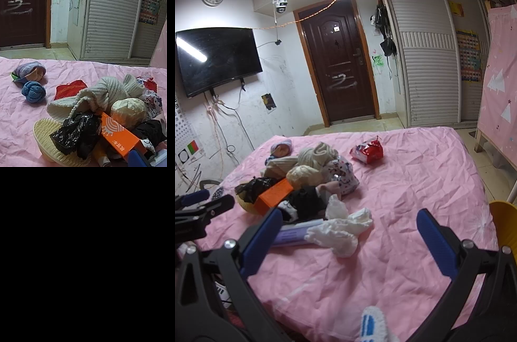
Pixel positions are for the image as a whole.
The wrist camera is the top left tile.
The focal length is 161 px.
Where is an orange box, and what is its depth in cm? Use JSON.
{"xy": [121, 139], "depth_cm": 15.6}
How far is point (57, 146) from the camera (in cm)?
15.6
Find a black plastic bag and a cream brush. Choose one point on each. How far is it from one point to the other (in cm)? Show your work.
Black plastic bag: pixel (76, 135), depth ~ 15.5 cm
Cream brush: pixel (46, 140), depth ~ 16.6 cm
Offset across the image ~ 3.1 cm
Depth offset = 16.6 - 15.5 = 1.1 cm
Total distance = sqrt(offset across the image**2 + depth offset**2) = sqrt(3.1**2 + 1.1**2) = 3.3 cm
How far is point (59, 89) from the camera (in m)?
0.272
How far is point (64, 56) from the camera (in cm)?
216.5
